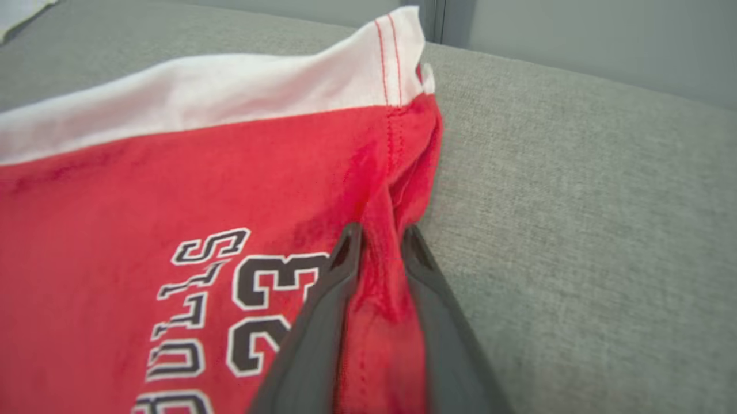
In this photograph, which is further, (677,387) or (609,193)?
(609,193)

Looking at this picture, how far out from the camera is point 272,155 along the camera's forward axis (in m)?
0.119

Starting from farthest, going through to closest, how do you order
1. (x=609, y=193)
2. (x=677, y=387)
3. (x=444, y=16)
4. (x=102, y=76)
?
1. (x=444, y=16)
2. (x=102, y=76)
3. (x=609, y=193)
4. (x=677, y=387)

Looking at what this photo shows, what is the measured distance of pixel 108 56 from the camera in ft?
0.570

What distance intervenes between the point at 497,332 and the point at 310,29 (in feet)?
0.653

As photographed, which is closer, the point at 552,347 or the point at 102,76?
the point at 552,347

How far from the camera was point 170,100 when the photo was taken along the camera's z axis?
0.127 metres

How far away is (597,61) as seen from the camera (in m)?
0.387

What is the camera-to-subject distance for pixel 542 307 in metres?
0.091

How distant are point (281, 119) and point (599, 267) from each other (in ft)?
0.447

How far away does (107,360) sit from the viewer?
84 millimetres

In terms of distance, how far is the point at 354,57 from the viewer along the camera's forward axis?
4.84 inches

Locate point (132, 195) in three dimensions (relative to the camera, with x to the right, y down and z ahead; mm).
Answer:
(-93, -4, 110)

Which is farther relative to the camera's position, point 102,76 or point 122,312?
point 102,76

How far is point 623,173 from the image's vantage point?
0.107m

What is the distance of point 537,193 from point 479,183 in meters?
0.021

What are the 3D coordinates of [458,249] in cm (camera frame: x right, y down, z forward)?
(3.2, 1.5, 10.1)

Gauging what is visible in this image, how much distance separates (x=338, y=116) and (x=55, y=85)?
0.623 feet

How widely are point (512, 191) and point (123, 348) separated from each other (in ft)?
0.467

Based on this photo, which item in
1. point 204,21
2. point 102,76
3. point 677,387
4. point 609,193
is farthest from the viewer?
point 204,21

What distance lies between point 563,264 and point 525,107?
0.233 feet

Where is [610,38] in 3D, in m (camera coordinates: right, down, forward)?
(0.314, -0.217, 0.353)

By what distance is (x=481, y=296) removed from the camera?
94 millimetres
